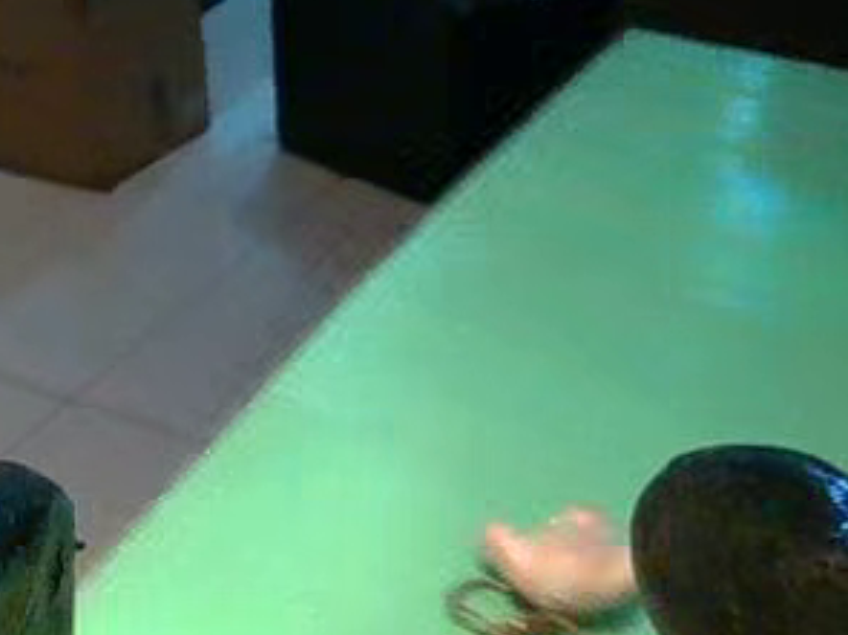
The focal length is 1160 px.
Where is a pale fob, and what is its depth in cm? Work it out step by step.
Position in the image: (567, 567)
Edge pixels: (551, 520), (571, 616)
Apparent size = √((571 - 551)² + (616 - 520)²) = 98 px
Real size ≈ 2.7 cm
Depth = focal length · real size / apparent size = 1160 · 2.7 / 98 = 32.0 cm
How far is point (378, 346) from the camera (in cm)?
42.6
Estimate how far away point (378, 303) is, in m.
0.45
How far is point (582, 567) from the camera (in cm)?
30.4
